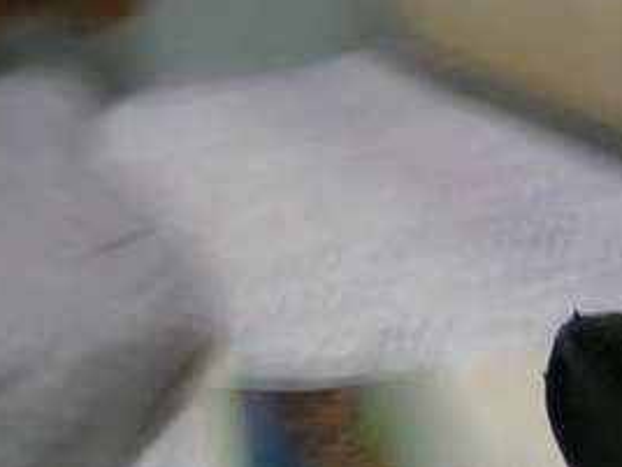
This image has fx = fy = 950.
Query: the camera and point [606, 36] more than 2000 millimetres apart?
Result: No
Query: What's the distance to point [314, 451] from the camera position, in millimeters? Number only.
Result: 500
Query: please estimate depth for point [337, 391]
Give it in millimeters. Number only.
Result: 551
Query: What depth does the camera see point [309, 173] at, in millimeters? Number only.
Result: 882
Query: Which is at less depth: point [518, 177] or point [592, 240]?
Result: point [592, 240]
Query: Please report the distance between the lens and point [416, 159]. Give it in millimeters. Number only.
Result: 907
